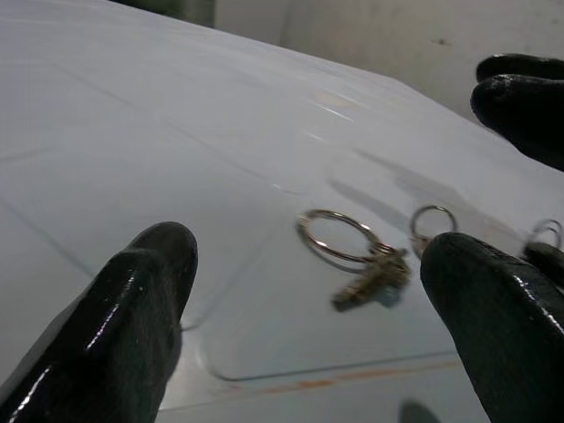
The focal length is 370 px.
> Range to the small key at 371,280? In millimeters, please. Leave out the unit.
153
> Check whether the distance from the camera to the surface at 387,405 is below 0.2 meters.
Yes
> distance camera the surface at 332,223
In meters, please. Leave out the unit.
0.189
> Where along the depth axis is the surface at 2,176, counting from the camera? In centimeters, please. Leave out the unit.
14.6
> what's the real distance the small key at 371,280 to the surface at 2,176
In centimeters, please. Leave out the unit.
15.3
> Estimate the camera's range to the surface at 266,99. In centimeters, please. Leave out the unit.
37.0
